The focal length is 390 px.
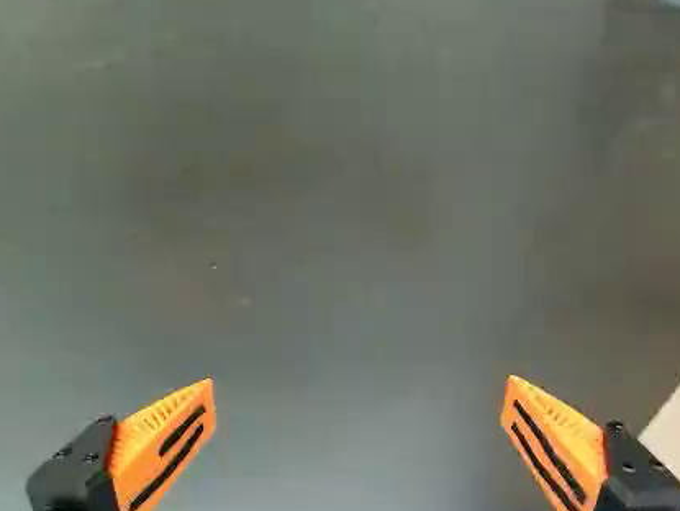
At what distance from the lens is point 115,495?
0.112 meters

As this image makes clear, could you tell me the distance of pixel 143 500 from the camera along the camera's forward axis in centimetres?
12.7

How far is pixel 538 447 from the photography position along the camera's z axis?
140 mm

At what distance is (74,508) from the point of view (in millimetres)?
102

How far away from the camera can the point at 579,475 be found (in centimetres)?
11.4

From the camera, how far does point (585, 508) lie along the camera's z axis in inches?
4.31

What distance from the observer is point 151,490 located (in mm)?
131
